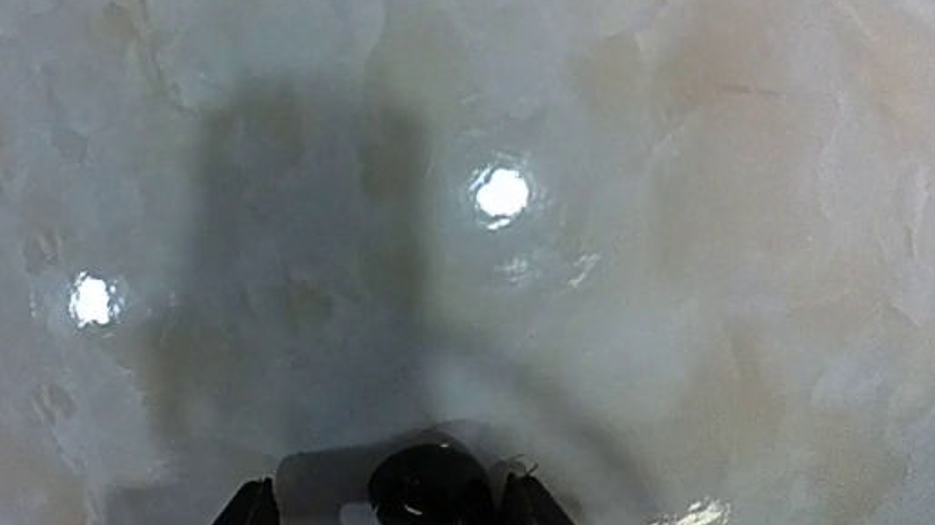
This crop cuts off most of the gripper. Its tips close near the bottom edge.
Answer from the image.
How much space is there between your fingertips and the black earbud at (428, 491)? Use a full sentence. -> Measured from the fingertips, the black earbud at (428, 491) is 9 mm away.
